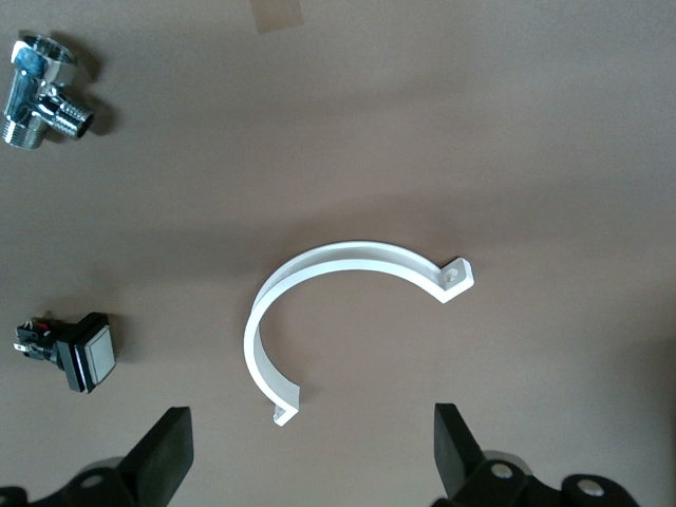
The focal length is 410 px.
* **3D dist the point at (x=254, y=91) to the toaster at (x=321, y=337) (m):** no toaster visible
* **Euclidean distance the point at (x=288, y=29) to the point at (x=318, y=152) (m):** 0.065
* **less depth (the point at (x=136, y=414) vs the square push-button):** square push-button
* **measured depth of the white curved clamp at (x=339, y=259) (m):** 0.256
